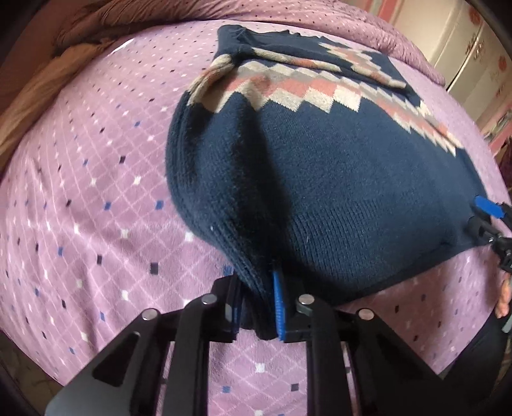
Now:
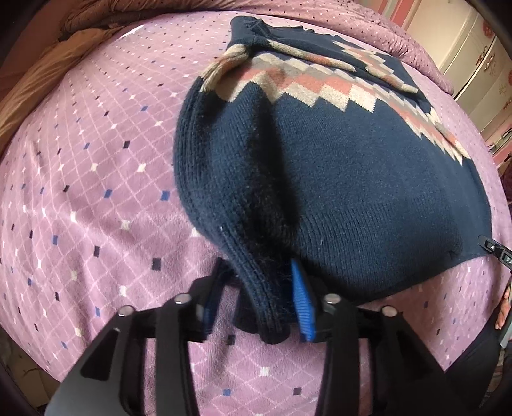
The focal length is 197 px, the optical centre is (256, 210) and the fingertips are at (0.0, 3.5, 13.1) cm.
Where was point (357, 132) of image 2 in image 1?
[341, 132]
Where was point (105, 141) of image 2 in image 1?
[102, 157]
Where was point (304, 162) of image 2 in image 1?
[288, 165]
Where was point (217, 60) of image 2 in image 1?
[203, 73]
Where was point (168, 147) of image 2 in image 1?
[161, 160]
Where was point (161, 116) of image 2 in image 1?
[153, 131]
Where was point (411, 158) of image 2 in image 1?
[398, 153]
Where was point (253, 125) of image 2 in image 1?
[238, 132]
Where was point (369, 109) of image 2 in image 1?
[354, 109]
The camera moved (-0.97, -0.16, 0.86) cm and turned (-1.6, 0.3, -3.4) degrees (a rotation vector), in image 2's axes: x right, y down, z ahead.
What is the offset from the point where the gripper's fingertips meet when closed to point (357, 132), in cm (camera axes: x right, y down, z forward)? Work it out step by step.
In image 1: (341, 132)
Lens distortion: too large to triangulate
Depth by eye: about 16.6 cm
Right of the camera: about 10.0 cm
Down from the camera: about -7.7 cm
Offset = (right, down, depth) - fingertips = (10.0, -7.7, 16.6) - (0.0, 3.5, 13.1) = (10.0, -11.2, 3.5) cm
If I closed now, would that point be between the fingertips? no
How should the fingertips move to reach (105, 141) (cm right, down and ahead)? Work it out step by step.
In image 1: (102, 157)
Lens distortion: too large to triangulate
Depth by eye: about 13.8 cm
Right of the camera: about -14.4 cm
Down from the camera: about -6.6 cm
Offset = (right, down, depth) - fingertips = (-14.4, -6.6, 13.8) - (0.0, 3.5, 13.1) = (-14.4, -10.1, 0.7) cm
If I closed now, would that point be between the fingertips? no
